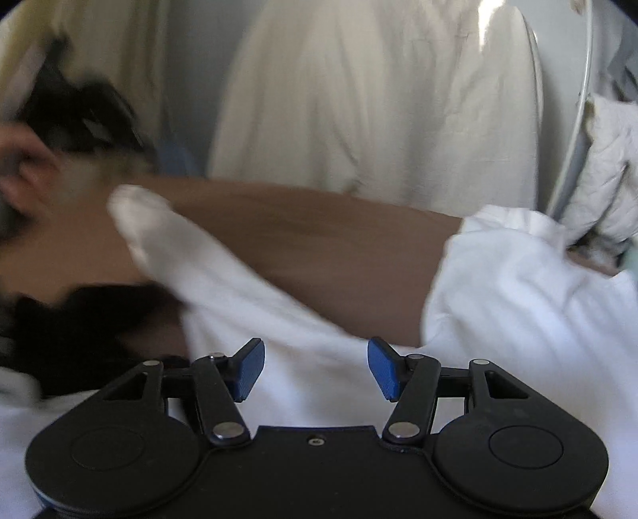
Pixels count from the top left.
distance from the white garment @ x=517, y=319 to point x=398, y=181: 44.9cm
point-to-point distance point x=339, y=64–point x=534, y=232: 55.4cm
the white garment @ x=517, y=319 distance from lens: 24.5cm
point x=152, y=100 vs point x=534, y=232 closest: point x=534, y=232
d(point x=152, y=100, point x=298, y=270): 83.0cm
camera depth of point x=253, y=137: 73.6cm
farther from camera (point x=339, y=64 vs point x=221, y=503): point x=339, y=64
